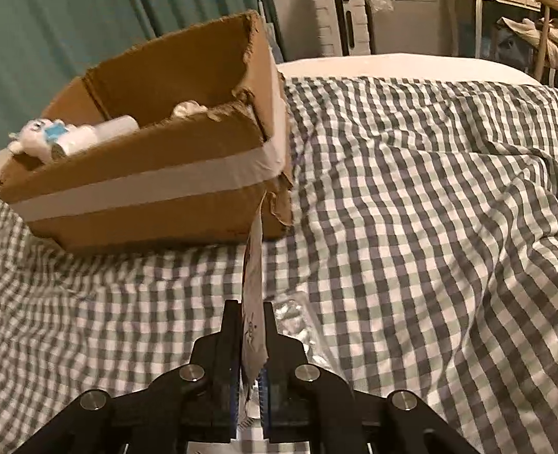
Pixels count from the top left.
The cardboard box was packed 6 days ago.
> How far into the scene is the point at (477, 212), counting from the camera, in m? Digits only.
0.256
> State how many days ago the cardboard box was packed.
6 days
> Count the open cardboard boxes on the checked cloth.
one
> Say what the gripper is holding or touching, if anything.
a thin, pale, pointed object
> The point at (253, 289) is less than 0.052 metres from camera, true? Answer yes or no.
no
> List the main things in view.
cardboard box, checked cloth, black gripper, clear plastic item, white items in the box
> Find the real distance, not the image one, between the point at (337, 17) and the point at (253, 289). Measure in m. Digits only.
1.700
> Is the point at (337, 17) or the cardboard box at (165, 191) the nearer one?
cardboard box
